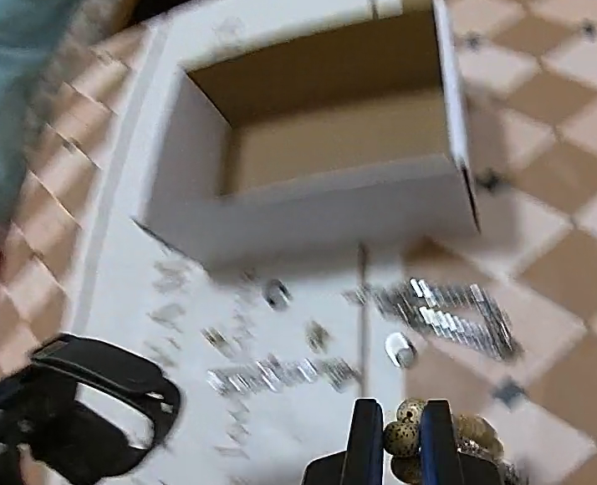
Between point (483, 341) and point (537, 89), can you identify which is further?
point (537, 89)

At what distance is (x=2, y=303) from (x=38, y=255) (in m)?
0.063

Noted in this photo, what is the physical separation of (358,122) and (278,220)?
0.104 m

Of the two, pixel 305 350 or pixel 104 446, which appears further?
pixel 305 350

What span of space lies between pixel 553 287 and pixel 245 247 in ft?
0.579

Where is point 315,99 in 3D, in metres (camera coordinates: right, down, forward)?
(0.010, -0.099, 0.350)

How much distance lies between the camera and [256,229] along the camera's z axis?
0.284 meters

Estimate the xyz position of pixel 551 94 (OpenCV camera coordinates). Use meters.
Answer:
(0.155, -0.097, 0.287)

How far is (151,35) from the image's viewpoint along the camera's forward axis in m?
0.509

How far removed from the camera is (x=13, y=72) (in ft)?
1.694

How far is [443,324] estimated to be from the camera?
0.844 ft

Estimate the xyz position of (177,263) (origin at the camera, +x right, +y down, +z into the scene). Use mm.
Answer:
(-84, 14, 351)

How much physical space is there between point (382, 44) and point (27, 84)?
460 millimetres

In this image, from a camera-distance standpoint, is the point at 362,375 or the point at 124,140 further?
the point at 124,140

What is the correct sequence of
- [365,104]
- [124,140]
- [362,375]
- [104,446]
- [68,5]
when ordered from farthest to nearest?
[68,5]
[124,140]
[365,104]
[362,375]
[104,446]

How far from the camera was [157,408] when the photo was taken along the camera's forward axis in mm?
153

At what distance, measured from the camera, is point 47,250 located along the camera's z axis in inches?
16.85

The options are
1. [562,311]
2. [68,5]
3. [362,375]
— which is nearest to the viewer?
[562,311]

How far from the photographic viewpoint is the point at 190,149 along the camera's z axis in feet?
1.103

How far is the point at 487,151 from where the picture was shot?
0.948 ft

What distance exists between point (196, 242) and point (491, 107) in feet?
0.655

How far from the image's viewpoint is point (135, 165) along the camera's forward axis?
41.8 cm

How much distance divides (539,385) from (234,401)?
0.170 meters
